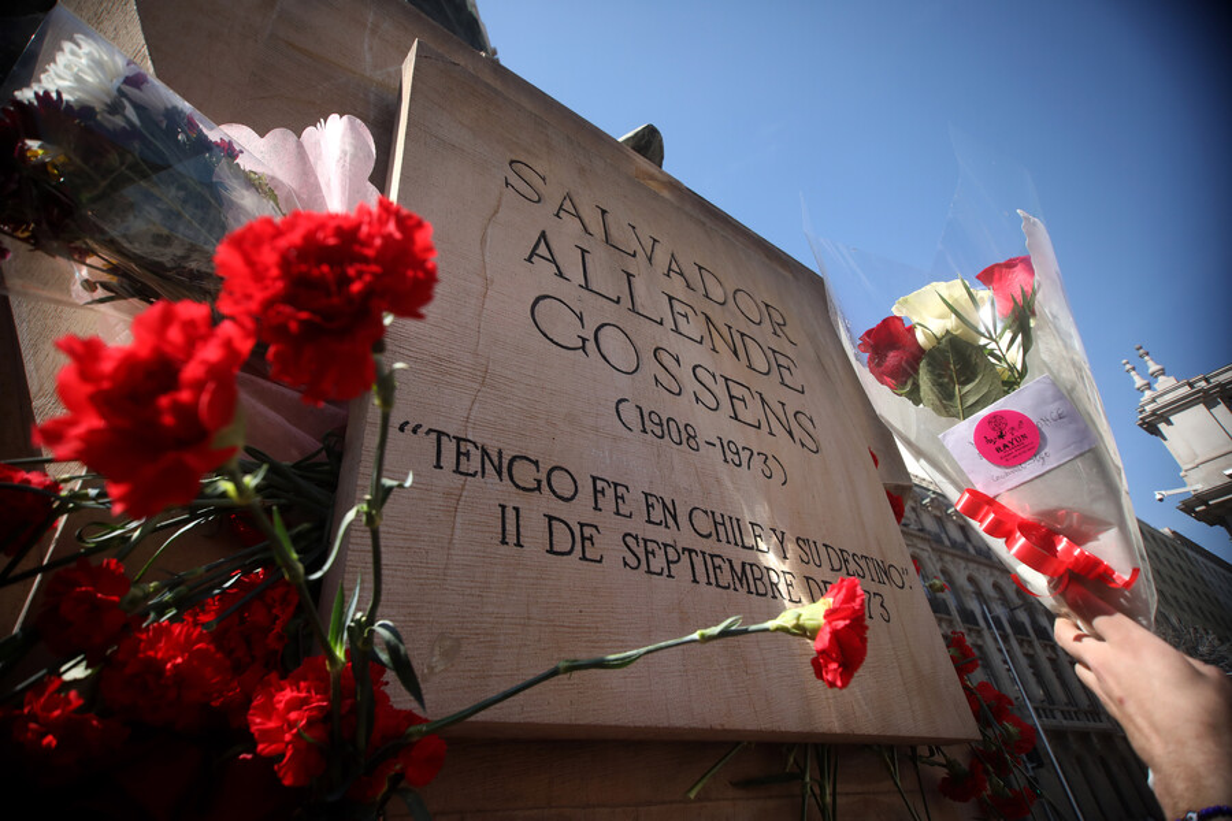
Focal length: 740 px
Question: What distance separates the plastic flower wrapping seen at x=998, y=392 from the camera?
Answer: roughly 621 mm

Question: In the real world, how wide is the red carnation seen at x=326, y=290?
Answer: roughly 69 mm

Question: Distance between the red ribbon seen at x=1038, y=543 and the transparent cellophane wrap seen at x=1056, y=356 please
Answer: roughly 159 mm

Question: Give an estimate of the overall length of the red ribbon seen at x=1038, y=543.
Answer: roughly 144 mm

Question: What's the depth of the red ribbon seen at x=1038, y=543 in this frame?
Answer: roughly 557 mm

